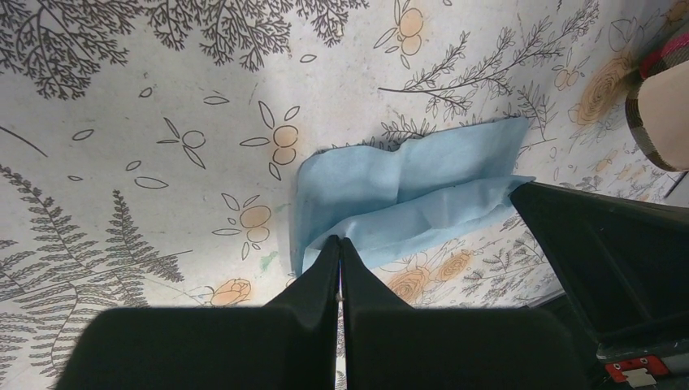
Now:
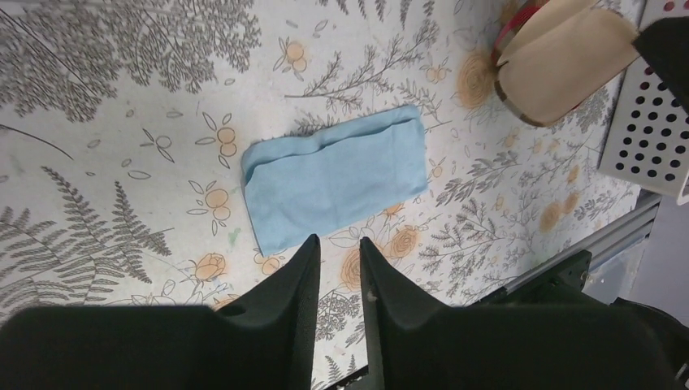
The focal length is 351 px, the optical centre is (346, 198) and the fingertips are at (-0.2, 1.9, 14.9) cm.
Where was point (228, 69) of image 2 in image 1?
[311, 38]
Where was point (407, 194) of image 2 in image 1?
[479, 221]
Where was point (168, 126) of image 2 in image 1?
[204, 116]
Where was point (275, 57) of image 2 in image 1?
[383, 28]
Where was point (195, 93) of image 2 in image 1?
[253, 70]
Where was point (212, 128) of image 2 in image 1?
[268, 125]
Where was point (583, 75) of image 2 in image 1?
out of view
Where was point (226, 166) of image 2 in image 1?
[276, 178]
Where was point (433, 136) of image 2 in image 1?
[530, 155]
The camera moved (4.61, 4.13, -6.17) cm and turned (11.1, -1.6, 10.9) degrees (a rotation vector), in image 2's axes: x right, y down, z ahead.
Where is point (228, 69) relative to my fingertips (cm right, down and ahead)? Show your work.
In image 1: (311, 38)
Lens distortion: small
Corrected for the turn = (311, 38) rotated by (-11.1, 1.6, -10.9) degrees = (301, 122)
Shift in x = 301 - 228 = 73 px
Pixels from centre = 301 - 346 = -45 px
Depth = (focal length * move right - pixels from centre * move ahead) / shift = (351 * 4.61 - (-45) * (-6.17)) / 73 = (1618.11 - 277.65) / 73 = 1340.46 / 73 = 18.4 cm
Right of the camera = (x - centre x) * depth / focal length = (228 - 346) * 18.4 / 351 = -6.2 cm
Down from the camera = (y - centre y) * depth / focal length = (69 - 198) * 18.4 / 351 = -6.8 cm
Offset = (right, down, depth) - fingertips = (-6.2, -6.8, 18.4) - (-0.2, 1.9, 14.9) = (-6.0, -8.7, 3.5) cm
Would closing now pinch that exact spot? no
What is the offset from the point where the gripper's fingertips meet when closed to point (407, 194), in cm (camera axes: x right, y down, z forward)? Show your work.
In image 1: (479, 221)
Lens distortion: small
Corrected for the turn = (479, 221) rotated by (-11.1, 1.6, -10.9) degrees = (502, 263)
Shift in x = 502 - 407 = 95 px
Pixels from centre = 502 - 346 = 156 px
Depth = (focal length * move right - pixels from centre * move ahead) / shift = (351 * 4.61 - 156 * (-6.17)) / 95 = (1618.11 - (-962.52)) / 95 = 2580.63 / 95 = 27.2 cm
Right of the camera = (x - centre x) * depth / focal length = (407 - 346) * 27.2 / 351 = 4.7 cm
Down from the camera = (y - centre y) * depth / focal length = (194 - 198) * 27.2 / 351 = -0.3 cm
Offset = (right, down, depth) - fingertips = (4.7, -0.3, 27.2) - (-0.2, 1.9, 14.9) = (4.9, -2.2, 12.3) cm
Would closing now pinch that exact spot? no
